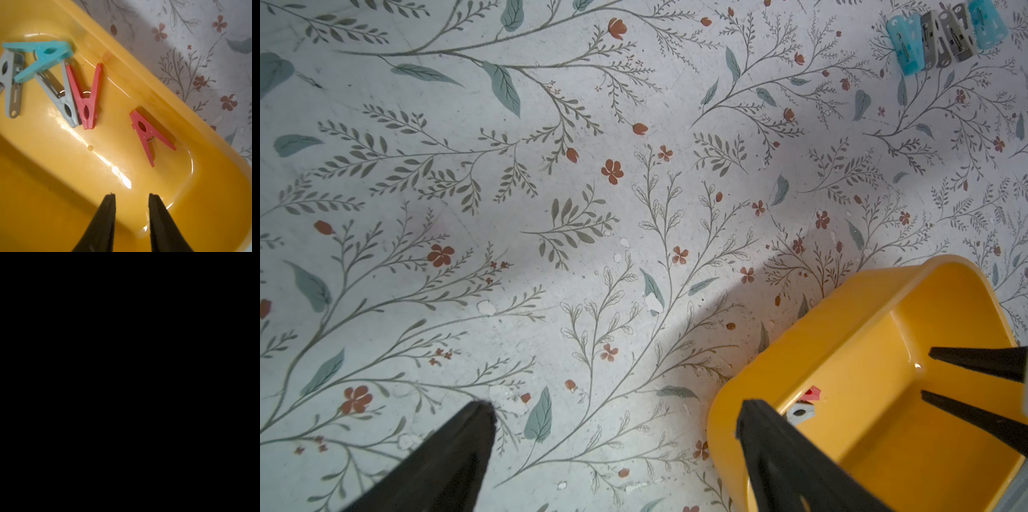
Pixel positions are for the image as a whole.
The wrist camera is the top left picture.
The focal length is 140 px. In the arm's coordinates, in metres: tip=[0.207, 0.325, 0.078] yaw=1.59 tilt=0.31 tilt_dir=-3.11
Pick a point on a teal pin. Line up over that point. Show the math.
Teal pin: at (41, 59)
Spot straight below the gripper: (132, 164)
Gap right in the picture ≈ -0.078 m
Gap up in the picture ≈ 0.096 m
Picture right, in the arm's axes = (cos(yaw), sin(yaw)) = (cos(1.59), sin(1.59)) = (-0.019, 1.000)
Picture up, in the arm's axes = (-sin(yaw), cos(yaw)) = (-1.000, -0.019)
Move = gap right × picture right + gap up × picture up = -0.078 × (-0.019, 1.000) + 0.096 × (-1.000, -0.019) = (-0.095, -0.080) m
Target = tip + move = (0.207, 0.325) + (-0.095, -0.080) = (0.112, 0.245) m
Length of the move = √((-0.095)² + (-0.080)²) = 0.124 m
Already lined up (within 0.02 m)? 0.124 ≥ 0.02, so no
